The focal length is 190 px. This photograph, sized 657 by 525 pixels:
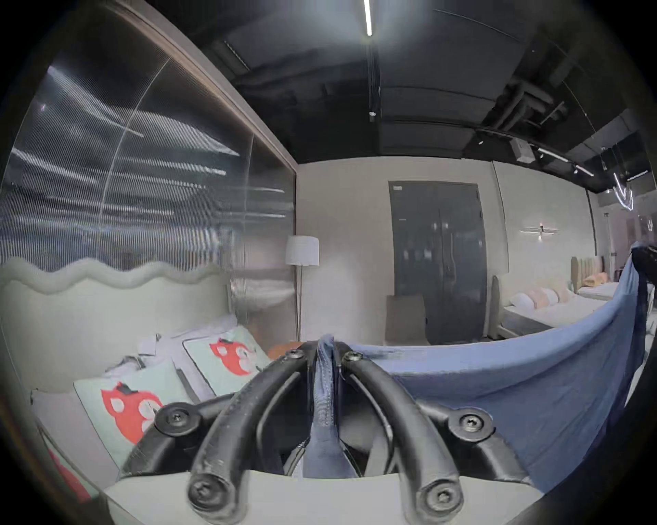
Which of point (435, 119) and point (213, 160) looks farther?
point (435, 119)

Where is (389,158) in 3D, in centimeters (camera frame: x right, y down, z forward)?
(89.6, -154.4, 255.4)

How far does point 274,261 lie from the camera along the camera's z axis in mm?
2152

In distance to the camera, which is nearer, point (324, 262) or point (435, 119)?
point (435, 119)

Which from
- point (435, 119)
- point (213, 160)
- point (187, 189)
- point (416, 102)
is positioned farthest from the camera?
point (435, 119)

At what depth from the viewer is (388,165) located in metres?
2.556

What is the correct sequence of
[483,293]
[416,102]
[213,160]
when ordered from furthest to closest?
1. [483,293]
2. [416,102]
3. [213,160]

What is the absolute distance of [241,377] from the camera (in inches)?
27.20

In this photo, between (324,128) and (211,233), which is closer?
(211,233)

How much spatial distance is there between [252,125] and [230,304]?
1.757 metres

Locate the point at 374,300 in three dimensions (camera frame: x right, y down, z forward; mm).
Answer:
(604, 521, 2530)

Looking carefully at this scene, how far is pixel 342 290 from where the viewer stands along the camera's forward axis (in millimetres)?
2607

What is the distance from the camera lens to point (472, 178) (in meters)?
2.292

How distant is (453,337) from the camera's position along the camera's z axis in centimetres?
230.8

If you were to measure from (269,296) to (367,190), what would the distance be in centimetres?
193.0

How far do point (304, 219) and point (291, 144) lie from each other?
1436 mm

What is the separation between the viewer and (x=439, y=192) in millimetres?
2409

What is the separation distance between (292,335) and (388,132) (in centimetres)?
291.5

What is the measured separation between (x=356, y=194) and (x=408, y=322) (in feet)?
6.082

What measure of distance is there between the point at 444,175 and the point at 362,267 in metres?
1.873

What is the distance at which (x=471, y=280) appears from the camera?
7.501ft

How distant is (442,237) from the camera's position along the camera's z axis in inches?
94.22

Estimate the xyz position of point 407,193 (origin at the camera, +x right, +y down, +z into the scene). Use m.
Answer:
(1.105, -0.970, 2.503)
